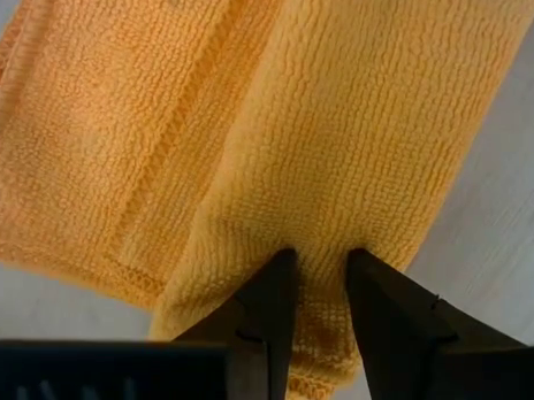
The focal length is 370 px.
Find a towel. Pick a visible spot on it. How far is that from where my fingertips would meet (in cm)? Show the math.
Where the fingertips would meet: at (317, 261), depth: about 11.0 cm
Towel: at (216, 124), depth: about 11.4 cm
Ahead = object depth - fingertip depth = 11.4 - 11.0 = 0.4 cm
Right of the fingertips: about -3.0 cm
Down from the fingertips: about -4.1 cm
Straight-line distance = sqrt(ahead^2 + right^2 + down^2) = sqrt(0.4^2 + (-3.0)^2 + (-4.1)^2) = 5.1 cm
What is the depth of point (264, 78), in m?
0.102
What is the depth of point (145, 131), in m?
0.112
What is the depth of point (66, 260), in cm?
11.7
